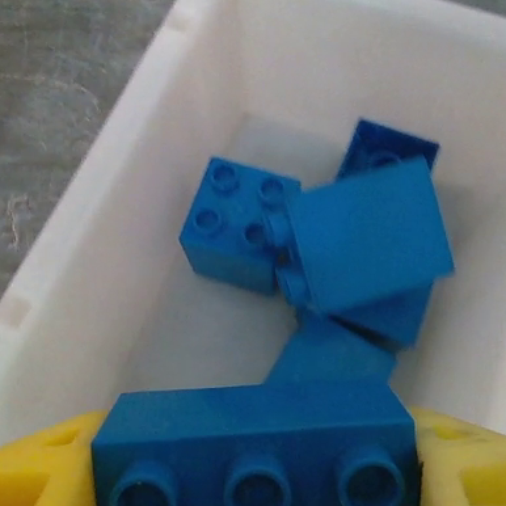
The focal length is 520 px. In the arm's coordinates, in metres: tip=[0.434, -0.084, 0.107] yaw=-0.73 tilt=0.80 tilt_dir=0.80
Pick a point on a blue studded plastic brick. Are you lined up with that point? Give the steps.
Blue studded plastic brick: at (251, 438)
Spot straight below the gripper: (265, 438)
Error right in the picture ≈ -0.003 m
Error up in the picture ≈ 0.000 m
Picture right, in the arm's axes = (cos(yaw), sin(yaw)) = (cos(-0.73), sin(-0.73)) = (0.745, -0.667)
Picture up, in the arm's axes = (-sin(yaw), cos(yaw)) = (0.667, 0.745)
Move = error right · picture right + error up · picture up = -0.003 · (0.745, -0.667) + 0.000 · (0.667, 0.745) = (-0.002, 0.002) m
New position = tip + move = (0.434, -0.084) + (-0.002, 0.002) = (0.432, -0.082) m
Length of the move = √((-0.002)² + 0.002²) = 0.003 m
Lined up (within 0.02 m)? 0.003 < 0.02, so yes
